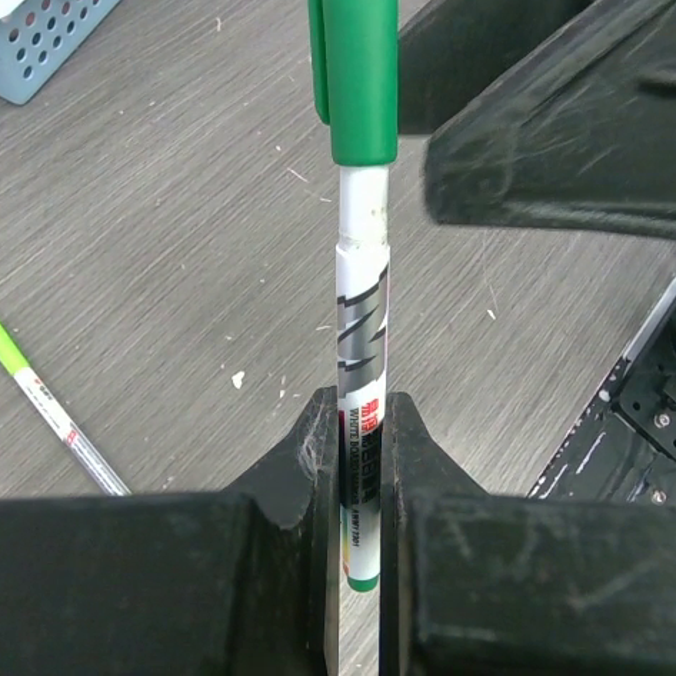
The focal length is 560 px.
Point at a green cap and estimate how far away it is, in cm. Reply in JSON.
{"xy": [353, 22], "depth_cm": 7.9}
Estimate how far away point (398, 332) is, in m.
0.383
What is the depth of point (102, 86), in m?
0.380
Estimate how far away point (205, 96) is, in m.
0.397
